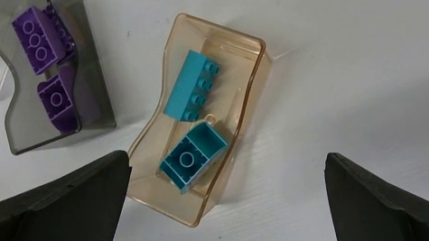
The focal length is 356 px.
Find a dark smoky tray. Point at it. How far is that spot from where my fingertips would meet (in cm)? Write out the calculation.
Where the fingertips would meet: at (225, 160), depth ~ 14.9 cm
Dark smoky tray: at (46, 63), depth ~ 34.5 cm
Ahead = object depth - fingertip depth = 34.5 - 14.9 = 19.6 cm
Right of the fingertips ~ -18.3 cm
Down from the fingertips ~ -6.9 cm
Straight-line distance = sqrt(ahead**2 + right**2 + down**2) = sqrt(19.6**2 + (-18.3)**2 + (-6.9)**2) = 27.7 cm
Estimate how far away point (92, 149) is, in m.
0.38
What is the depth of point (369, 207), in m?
0.10
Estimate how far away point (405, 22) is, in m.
0.31
